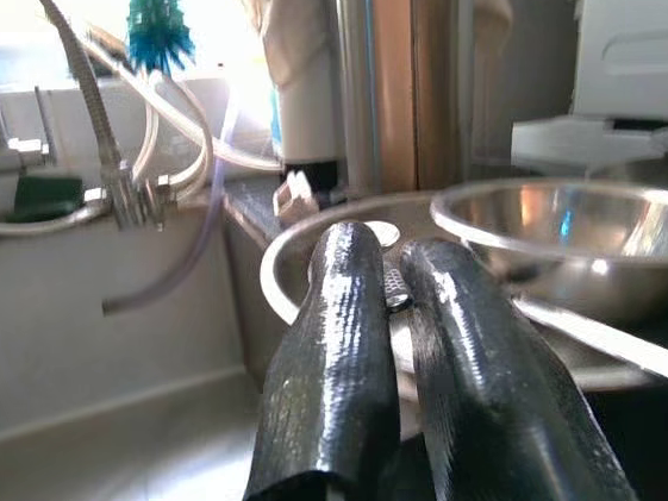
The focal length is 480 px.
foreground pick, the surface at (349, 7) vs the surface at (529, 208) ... the surface at (529, 208)
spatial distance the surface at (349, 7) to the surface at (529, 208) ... 22.3 centimeters
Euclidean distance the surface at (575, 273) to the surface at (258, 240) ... 25.2 centimeters
